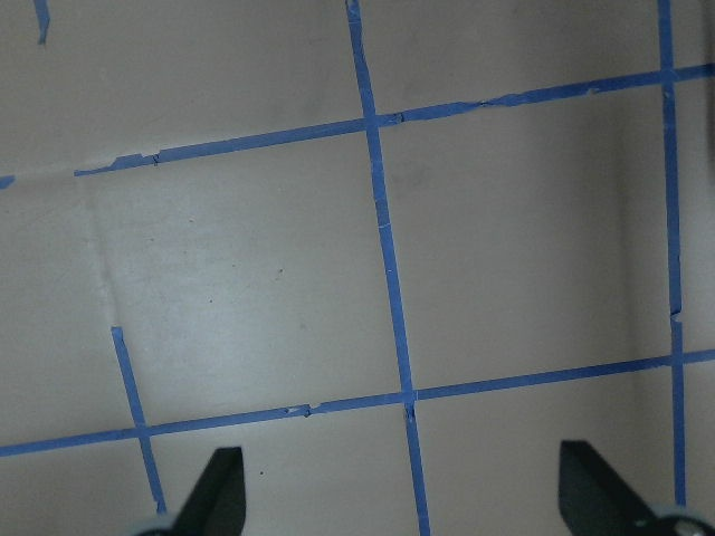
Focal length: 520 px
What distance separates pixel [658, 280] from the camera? Around 441 mm.
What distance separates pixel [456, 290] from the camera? Around 446 mm.
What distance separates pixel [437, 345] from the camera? Around 456 mm.
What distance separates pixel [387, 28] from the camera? Around 406 mm.
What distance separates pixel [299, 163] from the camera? Around 427 mm.
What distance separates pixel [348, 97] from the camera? Around 417 mm.
